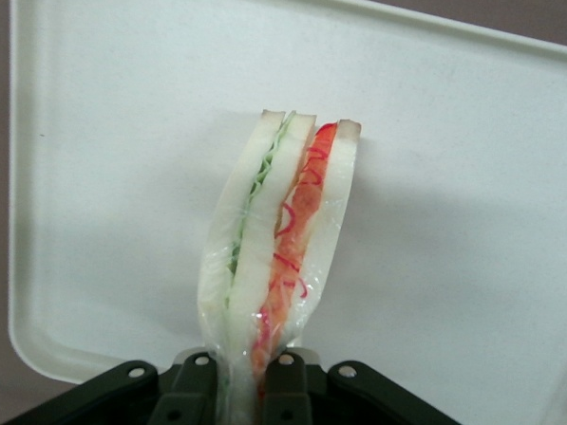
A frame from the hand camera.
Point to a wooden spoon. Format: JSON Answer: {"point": null}
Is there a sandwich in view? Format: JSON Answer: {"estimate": true}
